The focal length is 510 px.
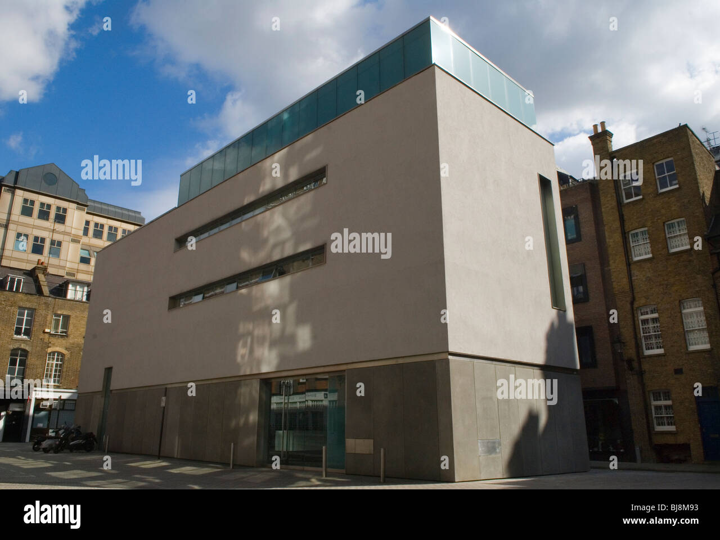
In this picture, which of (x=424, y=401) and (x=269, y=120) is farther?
(x=269, y=120)

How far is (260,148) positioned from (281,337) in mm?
9779

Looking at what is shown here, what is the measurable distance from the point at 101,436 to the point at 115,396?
9.06 ft

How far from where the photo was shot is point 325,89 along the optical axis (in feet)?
71.9

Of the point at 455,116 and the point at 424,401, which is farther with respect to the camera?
the point at 455,116

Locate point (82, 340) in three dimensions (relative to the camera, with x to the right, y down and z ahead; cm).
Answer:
(-2583, 652, 4787)

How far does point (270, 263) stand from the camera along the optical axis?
21524 mm

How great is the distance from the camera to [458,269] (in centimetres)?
1598

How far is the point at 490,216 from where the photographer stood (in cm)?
1822

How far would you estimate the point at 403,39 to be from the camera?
63.5 feet

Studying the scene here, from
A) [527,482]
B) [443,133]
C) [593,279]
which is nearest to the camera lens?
[527,482]

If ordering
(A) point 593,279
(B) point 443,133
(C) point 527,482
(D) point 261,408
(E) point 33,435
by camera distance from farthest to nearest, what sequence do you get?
(E) point 33,435, (A) point 593,279, (D) point 261,408, (B) point 443,133, (C) point 527,482

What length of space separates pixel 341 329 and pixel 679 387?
18608mm

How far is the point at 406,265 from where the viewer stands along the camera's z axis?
16.4 metres

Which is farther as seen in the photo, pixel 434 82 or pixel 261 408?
pixel 261 408

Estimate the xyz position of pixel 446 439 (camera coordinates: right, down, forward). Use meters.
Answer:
(2.40, 4.66, 14.16)

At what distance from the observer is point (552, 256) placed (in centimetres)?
2145

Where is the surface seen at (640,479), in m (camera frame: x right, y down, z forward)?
(8.66, 6.47, 15.85)

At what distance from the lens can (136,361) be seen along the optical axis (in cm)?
2920

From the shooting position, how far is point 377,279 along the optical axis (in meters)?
17.1

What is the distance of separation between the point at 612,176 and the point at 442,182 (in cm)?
1889

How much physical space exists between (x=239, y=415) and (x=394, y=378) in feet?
27.4

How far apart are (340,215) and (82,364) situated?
25.9 m
